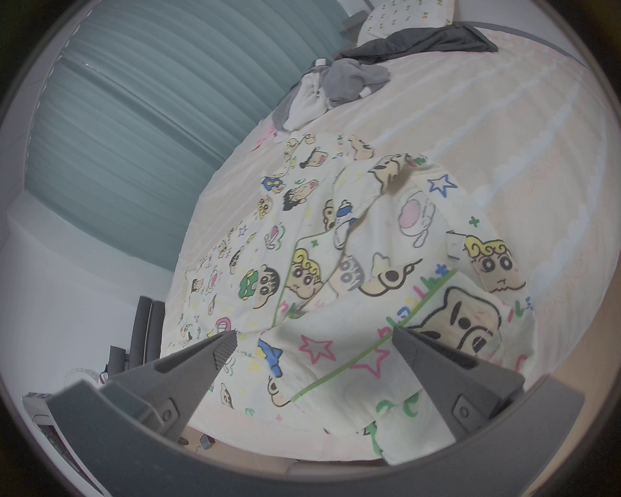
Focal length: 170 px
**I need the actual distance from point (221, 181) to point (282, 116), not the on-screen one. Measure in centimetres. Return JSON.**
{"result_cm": 56.1}

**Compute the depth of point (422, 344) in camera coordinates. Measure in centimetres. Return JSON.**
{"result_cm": 6.1}

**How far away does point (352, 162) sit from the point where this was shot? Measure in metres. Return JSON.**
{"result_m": 0.179}

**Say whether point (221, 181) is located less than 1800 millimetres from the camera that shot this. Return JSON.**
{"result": true}

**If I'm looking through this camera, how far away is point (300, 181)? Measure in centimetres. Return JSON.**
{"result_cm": 24.4}

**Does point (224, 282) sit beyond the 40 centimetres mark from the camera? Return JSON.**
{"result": false}

